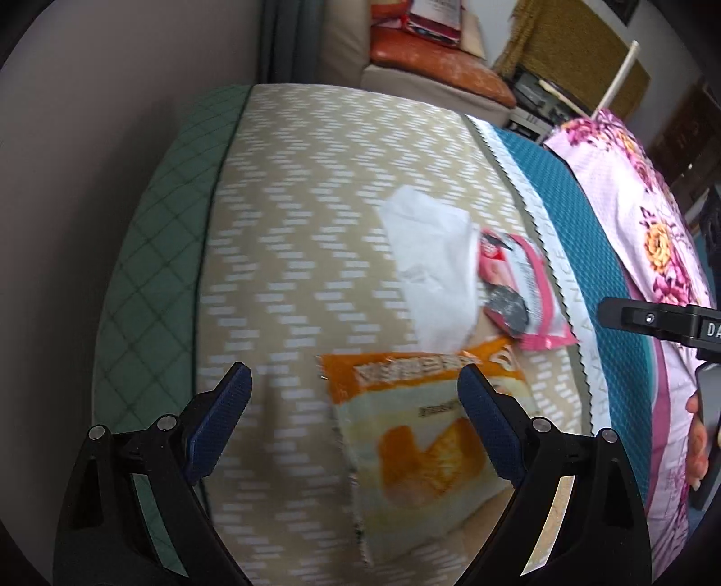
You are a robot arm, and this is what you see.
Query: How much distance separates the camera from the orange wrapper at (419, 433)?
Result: About 12.3 cm.
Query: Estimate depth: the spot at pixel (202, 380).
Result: About 13.0 cm from the camera.
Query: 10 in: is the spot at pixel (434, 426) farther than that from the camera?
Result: No.
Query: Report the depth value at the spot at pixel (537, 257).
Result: The spot at pixel (537, 257) sits about 16.8 cm away.
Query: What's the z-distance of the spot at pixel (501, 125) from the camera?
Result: Looks like 91.3 cm.
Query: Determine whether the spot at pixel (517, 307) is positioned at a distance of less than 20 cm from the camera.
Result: Yes.
